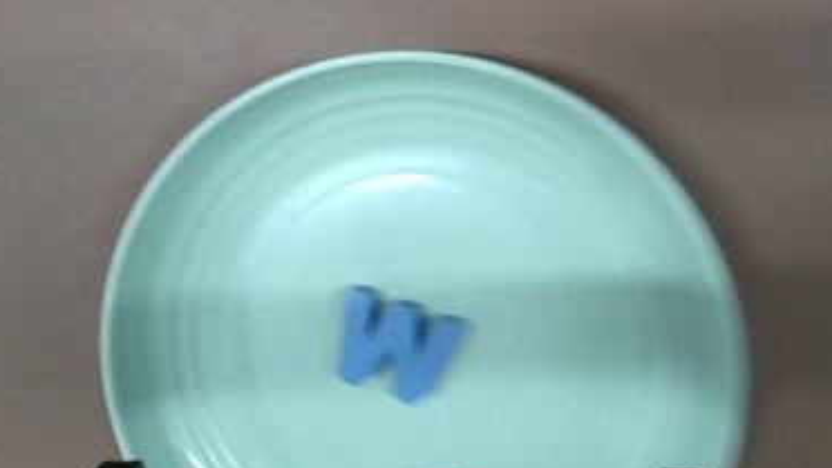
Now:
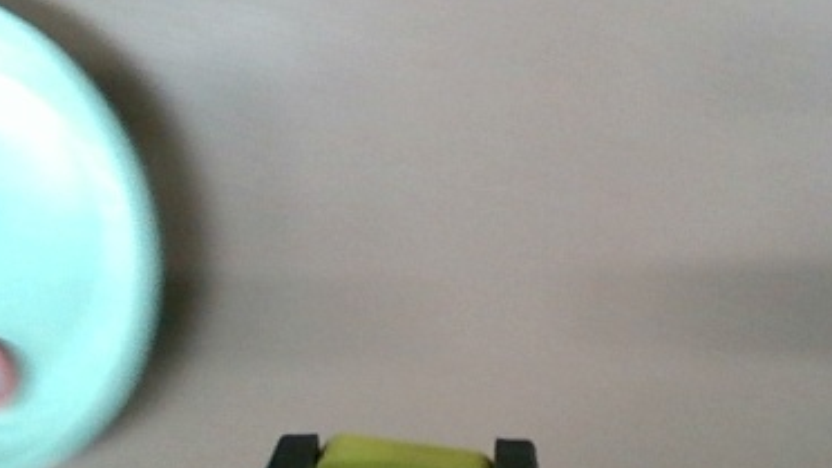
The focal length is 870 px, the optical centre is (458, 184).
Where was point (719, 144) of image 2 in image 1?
out of view
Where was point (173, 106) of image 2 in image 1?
[727, 209]
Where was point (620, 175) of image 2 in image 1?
out of view
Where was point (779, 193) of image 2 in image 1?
out of view
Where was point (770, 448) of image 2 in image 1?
out of view
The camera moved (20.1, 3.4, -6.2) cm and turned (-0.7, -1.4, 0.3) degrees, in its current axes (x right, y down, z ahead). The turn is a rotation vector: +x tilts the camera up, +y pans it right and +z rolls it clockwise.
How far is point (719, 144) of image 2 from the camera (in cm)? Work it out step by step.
In image 1: out of view, so can't triangulate
Depth ≈ 30.5 cm
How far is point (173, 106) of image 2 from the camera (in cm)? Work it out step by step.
In image 1: (727, 209)
Lens distortion: small
With the camera's turn undone = (727, 209) rotated by (0.7, 1.4, -0.3) degrees = (750, 197)
Disparity in x = 750 - 173 = 577 px
Pixels from centre = 750 - 458 = 292 px
Depth = (focal length · move right - pixels from centre · move ahead) / disparity = (870 · 20.1 - 292 · (-6.2)) / 577 = (17487 - (-1810.4)) / 577 = 19297.4 / 577 = 33.4 cm
